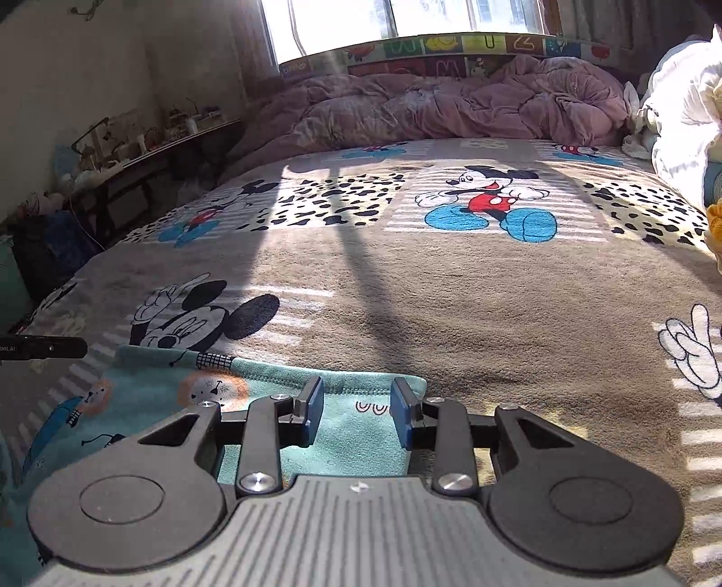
Assess if the spot at pixel x=338, y=323 is at a larger distance from the camera than the spot at pixel x=438, y=363. Format: JSON
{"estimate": true}
Determine whether the spot at pixel x=427, y=182 is located at a distance greater than 31 cm from the camera. Format: JSON
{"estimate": true}
The spot at pixel x=346, y=371 is how far from the camera? (Unit: centimetres) Format: JSON
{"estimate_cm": 22.6}
Find the distance between the spot at pixel x=448, y=393 and the camera. (Unit: centimetres) Format: JSON
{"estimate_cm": 20.9}
